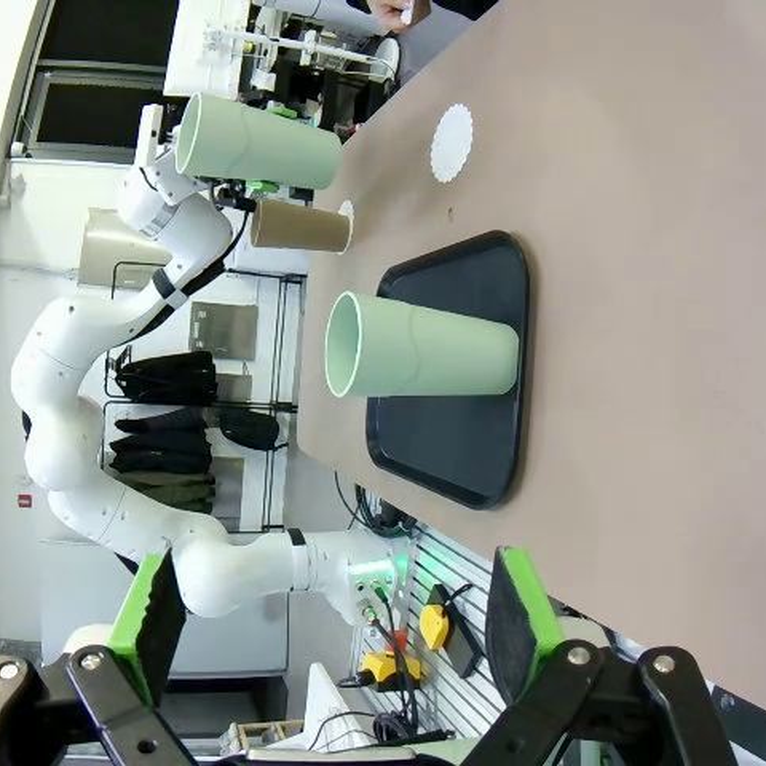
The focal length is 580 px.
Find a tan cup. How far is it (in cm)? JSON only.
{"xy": [280, 224], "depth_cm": 90.2}
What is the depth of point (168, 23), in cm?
396.3
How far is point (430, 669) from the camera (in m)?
0.882
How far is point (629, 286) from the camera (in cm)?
36.9
